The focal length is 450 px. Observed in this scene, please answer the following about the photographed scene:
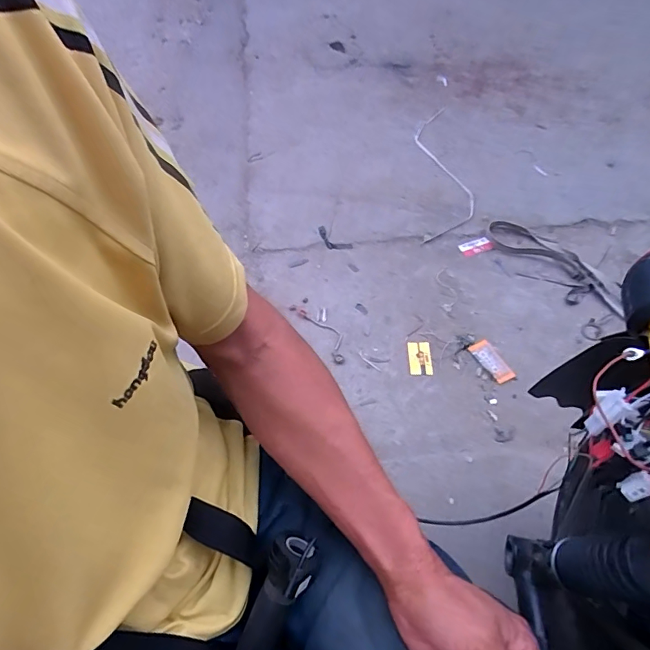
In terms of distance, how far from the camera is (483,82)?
1665 mm

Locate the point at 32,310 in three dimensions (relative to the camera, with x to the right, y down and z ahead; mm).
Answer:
(-128, -6, 195)

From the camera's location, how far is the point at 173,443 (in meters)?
0.307

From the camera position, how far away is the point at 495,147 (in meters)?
1.433

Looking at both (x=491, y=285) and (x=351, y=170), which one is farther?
(x=351, y=170)

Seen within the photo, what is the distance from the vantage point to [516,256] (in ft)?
3.883

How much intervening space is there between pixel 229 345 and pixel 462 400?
0.702 metres

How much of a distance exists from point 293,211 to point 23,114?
3.725ft

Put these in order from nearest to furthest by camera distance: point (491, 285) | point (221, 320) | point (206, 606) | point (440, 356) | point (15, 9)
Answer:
point (15, 9) < point (221, 320) < point (206, 606) < point (440, 356) < point (491, 285)

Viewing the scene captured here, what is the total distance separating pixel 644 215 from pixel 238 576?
1387 millimetres

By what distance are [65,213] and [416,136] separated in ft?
4.638

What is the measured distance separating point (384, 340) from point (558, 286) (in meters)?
0.475

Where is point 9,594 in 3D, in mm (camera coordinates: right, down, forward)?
(-174, 149, 247)

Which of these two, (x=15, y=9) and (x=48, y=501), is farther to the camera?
(x=48, y=501)

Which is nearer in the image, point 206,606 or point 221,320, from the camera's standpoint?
point 221,320

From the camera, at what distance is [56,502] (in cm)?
23.8

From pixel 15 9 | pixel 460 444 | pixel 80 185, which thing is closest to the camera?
pixel 15 9

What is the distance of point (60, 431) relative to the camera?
0.741ft

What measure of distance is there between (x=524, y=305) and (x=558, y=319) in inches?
3.26

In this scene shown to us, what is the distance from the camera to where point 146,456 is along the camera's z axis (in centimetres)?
28.7

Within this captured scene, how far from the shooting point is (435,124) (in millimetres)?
1524

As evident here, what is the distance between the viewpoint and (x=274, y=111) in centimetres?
156.4

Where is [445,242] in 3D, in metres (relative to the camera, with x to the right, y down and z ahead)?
(0.331, -0.225, 1.226)
